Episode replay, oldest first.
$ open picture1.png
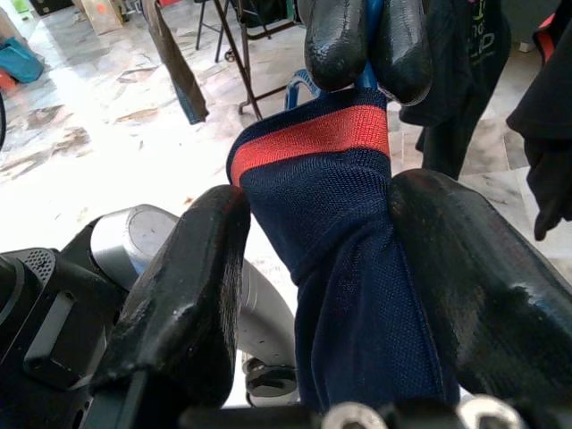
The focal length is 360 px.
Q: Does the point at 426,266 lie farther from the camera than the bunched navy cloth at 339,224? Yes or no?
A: no
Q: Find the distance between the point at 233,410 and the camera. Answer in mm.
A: about 54 mm
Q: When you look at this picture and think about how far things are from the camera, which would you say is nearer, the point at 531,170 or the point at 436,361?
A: the point at 436,361
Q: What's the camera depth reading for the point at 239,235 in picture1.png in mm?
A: about 82 mm
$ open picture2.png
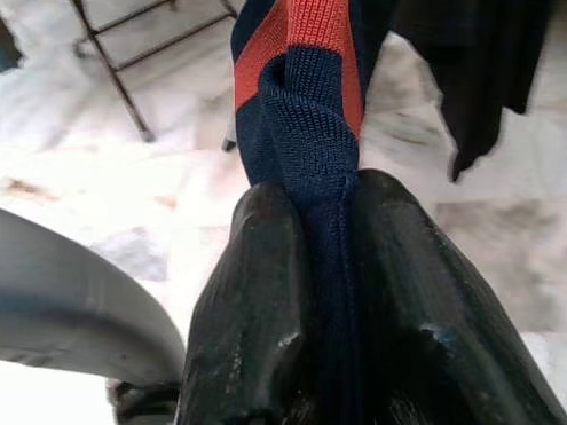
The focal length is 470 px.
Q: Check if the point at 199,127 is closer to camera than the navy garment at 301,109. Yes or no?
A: no
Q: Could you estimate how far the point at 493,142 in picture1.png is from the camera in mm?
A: about 1058 mm
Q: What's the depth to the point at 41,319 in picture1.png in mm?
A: about 219 mm
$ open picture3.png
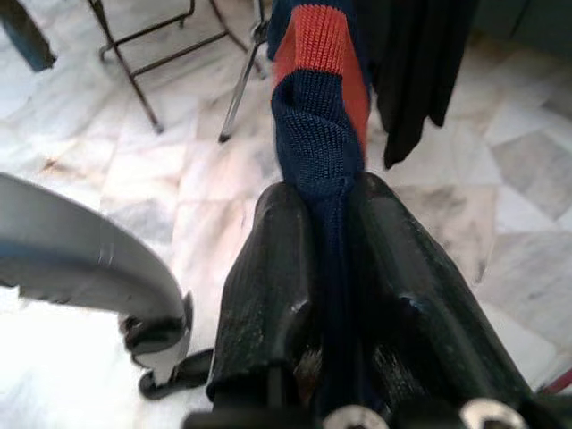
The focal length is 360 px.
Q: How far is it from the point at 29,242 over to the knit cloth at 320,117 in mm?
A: about 291 mm
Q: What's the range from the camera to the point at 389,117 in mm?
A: about 781 mm
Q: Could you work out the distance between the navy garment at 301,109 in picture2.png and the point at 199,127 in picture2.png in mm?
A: about 1073 mm
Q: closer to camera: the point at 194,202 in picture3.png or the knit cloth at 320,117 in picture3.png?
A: the knit cloth at 320,117 in picture3.png
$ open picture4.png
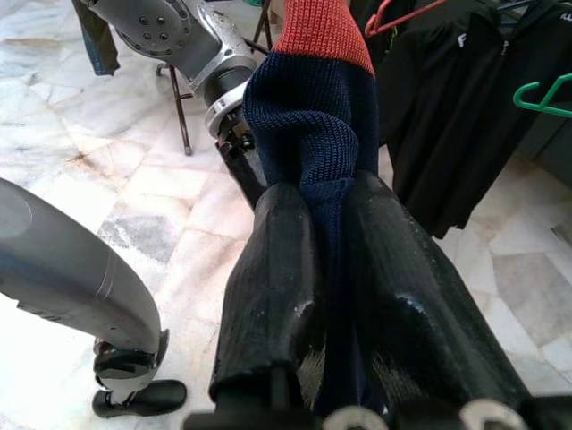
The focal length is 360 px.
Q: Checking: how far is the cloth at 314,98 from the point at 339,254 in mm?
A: about 38 mm
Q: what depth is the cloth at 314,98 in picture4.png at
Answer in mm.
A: about 85 mm
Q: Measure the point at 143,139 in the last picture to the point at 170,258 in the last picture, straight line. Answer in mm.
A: about 474 mm
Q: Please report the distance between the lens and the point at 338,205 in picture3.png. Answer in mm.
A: about 79 mm
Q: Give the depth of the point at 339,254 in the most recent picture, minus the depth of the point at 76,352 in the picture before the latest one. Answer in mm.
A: -707 mm
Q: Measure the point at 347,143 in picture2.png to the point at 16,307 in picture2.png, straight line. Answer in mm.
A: about 268 mm
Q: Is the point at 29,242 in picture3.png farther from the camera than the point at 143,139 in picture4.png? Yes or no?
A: no
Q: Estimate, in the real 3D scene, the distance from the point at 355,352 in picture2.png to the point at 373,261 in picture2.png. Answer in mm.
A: about 14 mm
